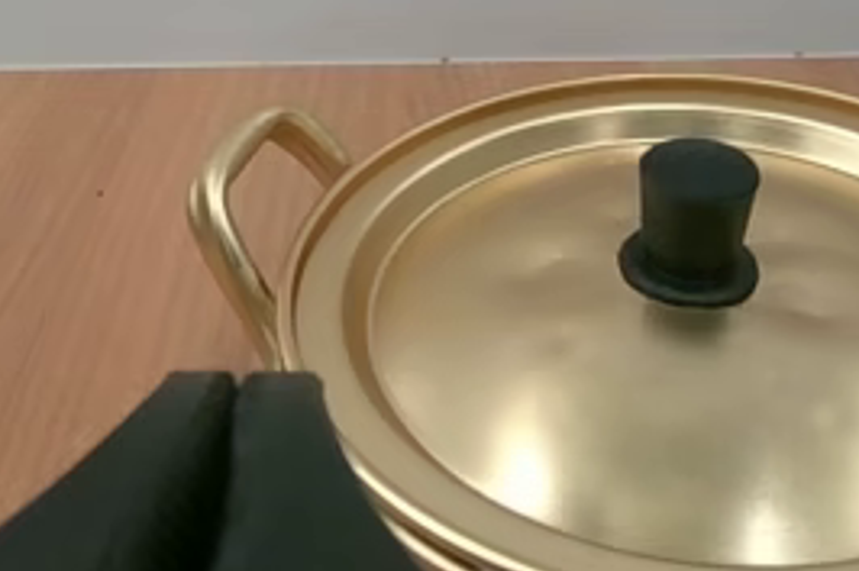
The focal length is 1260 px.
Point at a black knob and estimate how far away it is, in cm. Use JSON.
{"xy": [695, 227], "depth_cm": 23.3}
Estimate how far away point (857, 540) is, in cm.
19.5
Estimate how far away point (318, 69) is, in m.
0.496
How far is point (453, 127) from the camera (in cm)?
30.0
